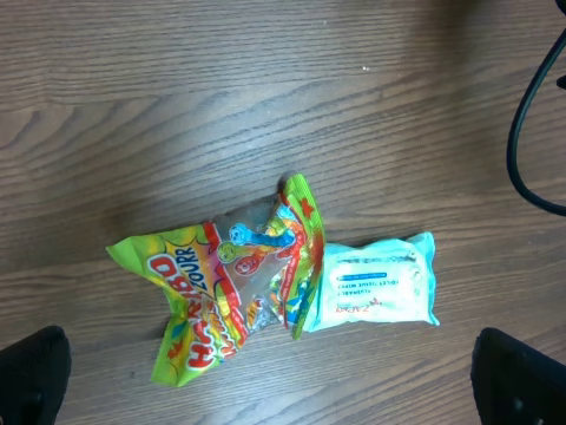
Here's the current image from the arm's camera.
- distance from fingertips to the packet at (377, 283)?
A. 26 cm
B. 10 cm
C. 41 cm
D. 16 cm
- A. 26 cm
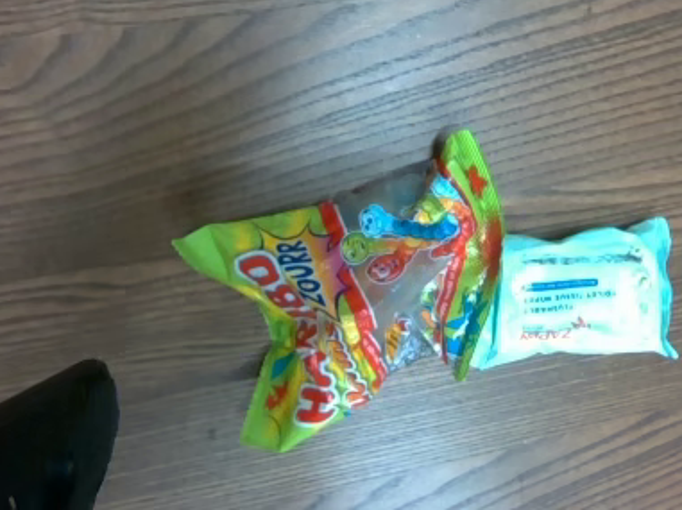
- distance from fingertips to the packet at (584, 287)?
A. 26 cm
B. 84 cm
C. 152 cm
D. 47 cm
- A. 26 cm
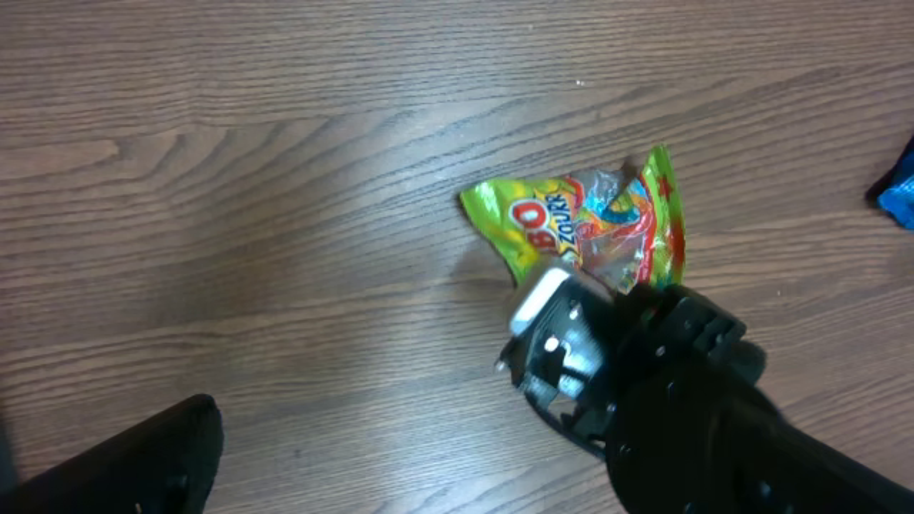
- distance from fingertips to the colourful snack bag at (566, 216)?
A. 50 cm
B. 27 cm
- B. 27 cm
